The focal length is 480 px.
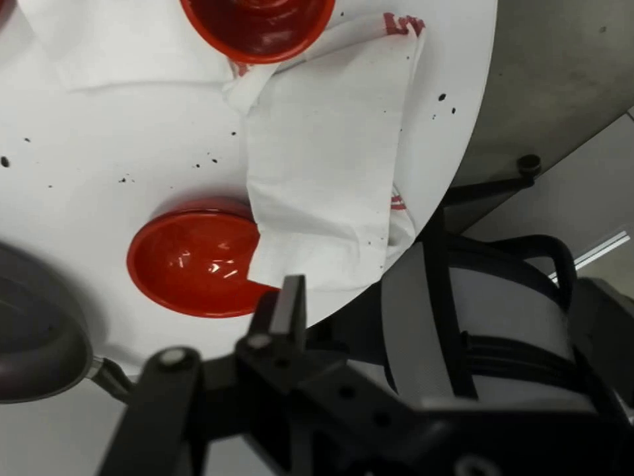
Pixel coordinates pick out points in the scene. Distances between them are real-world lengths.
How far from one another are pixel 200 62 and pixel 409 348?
1.718ft

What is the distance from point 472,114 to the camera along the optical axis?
0.436 m

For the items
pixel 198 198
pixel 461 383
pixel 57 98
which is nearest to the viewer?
pixel 57 98

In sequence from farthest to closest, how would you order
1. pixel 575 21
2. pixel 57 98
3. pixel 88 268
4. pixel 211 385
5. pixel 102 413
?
pixel 575 21, pixel 102 413, pixel 88 268, pixel 57 98, pixel 211 385

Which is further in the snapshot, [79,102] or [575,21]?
[575,21]

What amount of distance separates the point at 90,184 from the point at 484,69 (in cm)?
38.9

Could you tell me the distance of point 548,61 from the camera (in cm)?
118.8

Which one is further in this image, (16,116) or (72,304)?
(72,304)

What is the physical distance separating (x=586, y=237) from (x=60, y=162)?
1192mm

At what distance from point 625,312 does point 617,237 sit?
1225mm

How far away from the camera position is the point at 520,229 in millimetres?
1376

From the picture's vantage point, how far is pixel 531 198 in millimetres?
1394

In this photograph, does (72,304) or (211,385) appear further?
(72,304)

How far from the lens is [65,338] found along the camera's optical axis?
0.633 m

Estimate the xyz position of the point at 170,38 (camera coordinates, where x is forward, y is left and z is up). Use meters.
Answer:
(0.382, 0.113, 0.154)

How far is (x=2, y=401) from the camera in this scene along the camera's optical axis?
2.223 ft

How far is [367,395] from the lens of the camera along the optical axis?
0.091m

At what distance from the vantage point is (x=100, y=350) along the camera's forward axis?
71.3cm

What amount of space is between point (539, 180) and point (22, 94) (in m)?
1.334

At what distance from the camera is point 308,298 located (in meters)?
0.616

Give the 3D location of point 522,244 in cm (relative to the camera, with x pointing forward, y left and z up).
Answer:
(100.6, -43.7, -1.5)

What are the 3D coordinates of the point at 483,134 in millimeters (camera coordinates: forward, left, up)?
(1338, -470, 291)
